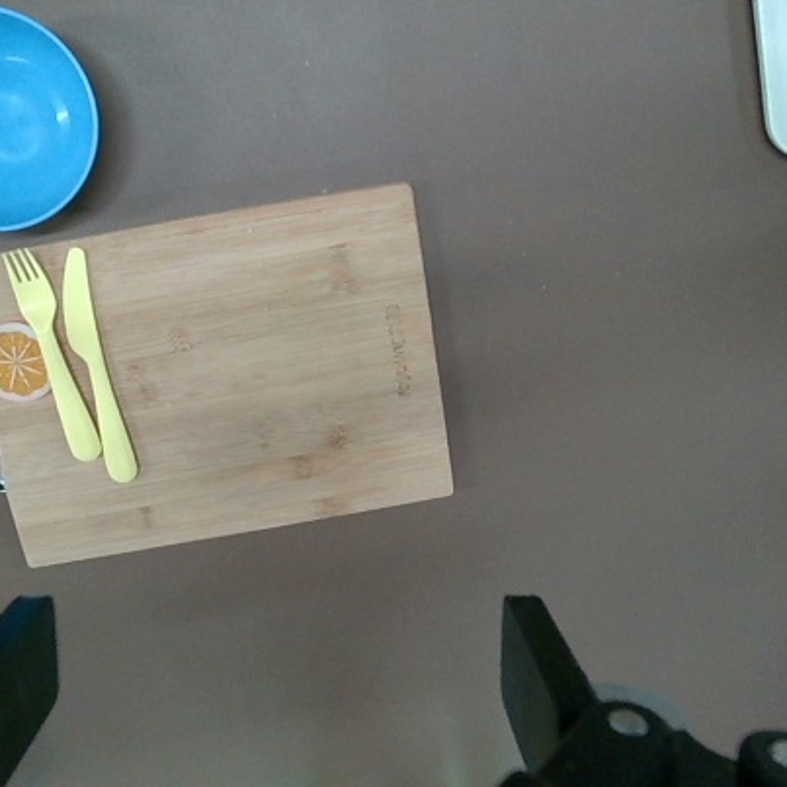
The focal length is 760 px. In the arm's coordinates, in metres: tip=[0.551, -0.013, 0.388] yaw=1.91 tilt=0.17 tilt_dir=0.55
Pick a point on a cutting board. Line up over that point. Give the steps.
Cutting board: at (213, 370)
Where the gripper would land: (293, 279)
Offset right in the image: about -0.059 m
Offset up in the image: about -0.064 m
Image right, in the arm's axes = (cos(yaw), sin(yaw)) = (cos(1.91), sin(1.91)) = (-0.333, 0.943)
Image up, in the arm's axes = (-sin(yaw), cos(yaw)) = (-0.943, -0.333)
Move = offset right * image right + offset up * image up = -0.059 * (-0.333, 0.943) + (-0.064) * (-0.943, -0.333) = (0.080, -0.034) m
New position = tip + move = (0.551, -0.013) + (0.080, -0.034) = (0.631, -0.047) m
Length of the move = sqrt(0.080^2 + (-0.034)^2) = 0.087 m
Already lined up (within 0.02 m)? 0.087 >= 0.02, so no
